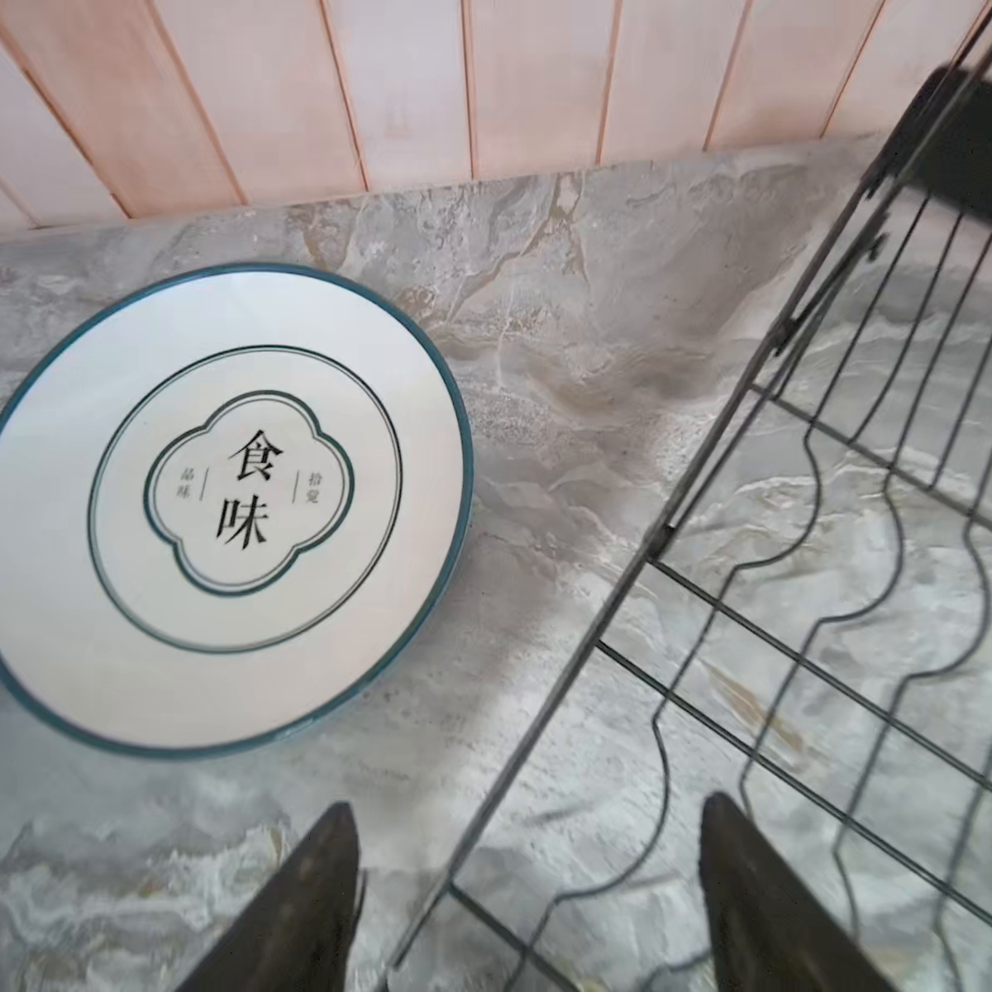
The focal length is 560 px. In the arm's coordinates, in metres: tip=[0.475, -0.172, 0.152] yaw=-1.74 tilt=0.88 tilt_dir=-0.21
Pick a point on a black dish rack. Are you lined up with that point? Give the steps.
Black dish rack: at (965, 625)
Going straight down, the gripper lands at: (509, 800)
Error right in the picture: about 0.195 m
Error up in the picture: about 0.061 m
Picture right, in the arm's axes = (cos(yaw), sin(yaw)) = (cos(-1.74), sin(-1.74)) = (-0.168, -0.986)
Picture up, in the arm's axes = (-sin(yaw), cos(yaw)) = (0.986, -0.168)
Move = error right * picture right + error up * picture up = 0.195 * (-0.168, -0.986) + 0.061 * (0.986, -0.168) = (0.027, -0.203) m
New position = tip + move = (0.475, -0.172) + (0.027, -0.203) = (0.502, -0.375) m
Distance to move = sqrt(0.027^2 + (-0.203)^2) = 0.205 m
Lined up (within 0.02 m)? 0.205 >= 0.02, so no
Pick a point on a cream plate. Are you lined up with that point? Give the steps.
Cream plate: at (221, 484)
Going straight down, the gripper lands at: (509, 800)
Error right in the picture: about -0.128 m
Error up in the picture: about 0.121 m
Picture right, in the arm's axes = (cos(yaw), sin(yaw)) = (cos(-1.74), sin(-1.74)) = (-0.168, -0.986)
Picture up, in the arm's axes = (-sin(yaw), cos(yaw)) = (0.986, -0.168)
Move = error right * picture right + error up * picture up = -0.128 * (-0.168, -0.986) + 0.121 * (0.986, -0.168) = (0.141, 0.106) m
New position = tip + move = (0.475, -0.172) + (0.141, 0.106) = (0.616, -0.066) m
Distance to move = sqrt(0.141^2 + 0.106^2) = 0.176 m
Lined up (within 0.02 m)? 0.176 >= 0.02, so no
